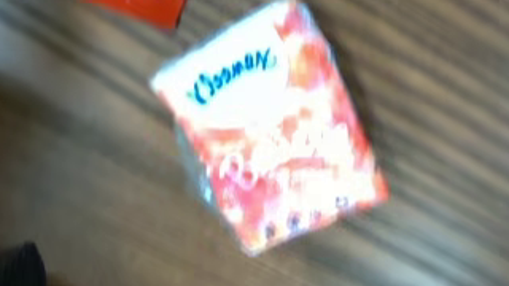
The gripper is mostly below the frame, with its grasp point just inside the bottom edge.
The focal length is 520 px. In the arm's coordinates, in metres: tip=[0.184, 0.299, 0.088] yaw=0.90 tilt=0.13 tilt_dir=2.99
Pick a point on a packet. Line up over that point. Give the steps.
Packet: at (252, 91)
Spot straight below the gripper: (306, 124)
Error right in the picture ≈ -0.017 m
Error up in the picture ≈ 0.011 m
Picture right, in the arm's axes = (cos(yaw), sin(yaw)) = (cos(0.90), sin(0.90)) = (0.622, 0.783)
Picture up, in the arm's axes = (-sin(yaw), cos(yaw)) = (-0.783, 0.622)
Move = error right × picture right + error up × picture up = -0.017 × (0.622, 0.783) + 0.011 × (-0.783, 0.622) = (-0.019, -0.006) m
Target = tip + move = (0.184, 0.299) + (-0.019, -0.006) = (0.165, 0.293) m
Distance to move = √((-0.019)² + (-0.006)²) = 0.01992 m
Lined up before the move (within 0.02 m)? 0.01992 < 0.02, so yes
